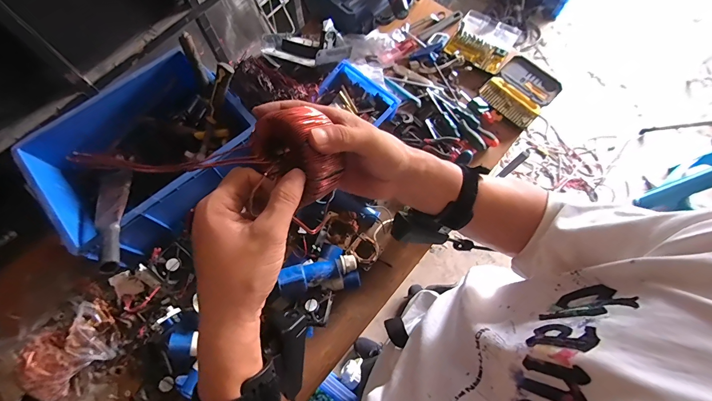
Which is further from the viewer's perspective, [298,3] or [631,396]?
[298,3]

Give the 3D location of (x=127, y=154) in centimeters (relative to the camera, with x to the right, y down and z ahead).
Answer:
(-64.1, -12.9, 92.3)

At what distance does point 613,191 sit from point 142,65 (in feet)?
7.186

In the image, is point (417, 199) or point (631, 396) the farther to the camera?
point (417, 199)

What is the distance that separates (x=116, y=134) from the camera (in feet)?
2.967

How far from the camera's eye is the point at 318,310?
2.509 ft

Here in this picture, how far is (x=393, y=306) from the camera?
1.511 m

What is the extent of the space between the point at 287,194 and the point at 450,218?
197 millimetres

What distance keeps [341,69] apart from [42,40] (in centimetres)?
69.6

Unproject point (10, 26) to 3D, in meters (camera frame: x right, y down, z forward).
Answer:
(-0.708, -0.358, 0.676)

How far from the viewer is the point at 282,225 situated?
233mm

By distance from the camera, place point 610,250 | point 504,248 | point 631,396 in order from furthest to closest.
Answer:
point 504,248, point 610,250, point 631,396

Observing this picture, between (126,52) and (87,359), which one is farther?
(126,52)

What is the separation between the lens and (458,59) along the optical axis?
1.104 metres

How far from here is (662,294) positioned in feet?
0.761

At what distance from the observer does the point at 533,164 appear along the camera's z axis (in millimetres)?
1880

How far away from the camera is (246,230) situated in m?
0.225

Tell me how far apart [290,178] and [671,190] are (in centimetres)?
210.8

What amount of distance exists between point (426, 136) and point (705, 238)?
80.2 cm

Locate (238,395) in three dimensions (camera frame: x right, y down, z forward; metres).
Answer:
(-0.078, 0.129, 0.218)

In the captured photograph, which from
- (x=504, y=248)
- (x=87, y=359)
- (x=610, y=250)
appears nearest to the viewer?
(x=610, y=250)

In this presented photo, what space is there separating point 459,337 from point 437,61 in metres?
0.960

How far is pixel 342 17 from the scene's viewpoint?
43.41 inches
